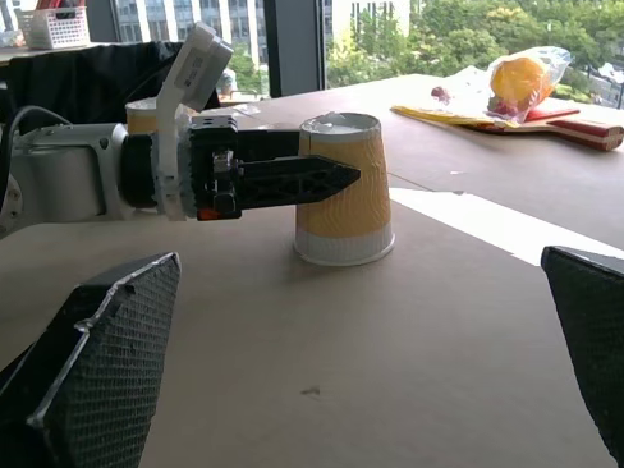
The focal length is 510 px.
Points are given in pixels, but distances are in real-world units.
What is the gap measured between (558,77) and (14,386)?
0.66m

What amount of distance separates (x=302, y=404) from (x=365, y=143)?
159 mm

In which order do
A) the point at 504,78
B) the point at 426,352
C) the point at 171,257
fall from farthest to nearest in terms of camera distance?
the point at 504,78
the point at 426,352
the point at 171,257

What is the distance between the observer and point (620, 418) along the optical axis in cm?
7.8

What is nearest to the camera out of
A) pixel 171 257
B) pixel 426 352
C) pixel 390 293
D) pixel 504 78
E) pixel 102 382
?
pixel 102 382

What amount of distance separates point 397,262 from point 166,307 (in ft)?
0.83

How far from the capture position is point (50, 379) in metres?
0.06

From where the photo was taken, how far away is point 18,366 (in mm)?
64

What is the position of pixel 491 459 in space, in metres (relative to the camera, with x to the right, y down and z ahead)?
(0.069, 0.087, 0.201)

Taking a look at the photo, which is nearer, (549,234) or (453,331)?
(453,331)

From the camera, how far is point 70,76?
1.10 metres

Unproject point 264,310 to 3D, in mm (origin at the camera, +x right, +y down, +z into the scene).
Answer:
(-28, 43, 296)

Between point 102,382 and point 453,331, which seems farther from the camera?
point 453,331

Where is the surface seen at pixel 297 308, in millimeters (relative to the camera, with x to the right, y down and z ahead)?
(-9, 43, 296)

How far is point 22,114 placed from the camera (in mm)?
288

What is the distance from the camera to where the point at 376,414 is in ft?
0.73

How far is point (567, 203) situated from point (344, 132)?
0.671 feet

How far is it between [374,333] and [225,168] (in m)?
0.12

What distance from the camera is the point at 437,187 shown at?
0.44m

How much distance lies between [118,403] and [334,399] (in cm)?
17.0

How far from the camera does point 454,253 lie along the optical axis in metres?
0.34

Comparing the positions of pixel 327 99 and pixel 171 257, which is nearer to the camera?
pixel 171 257

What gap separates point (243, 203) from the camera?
301 mm
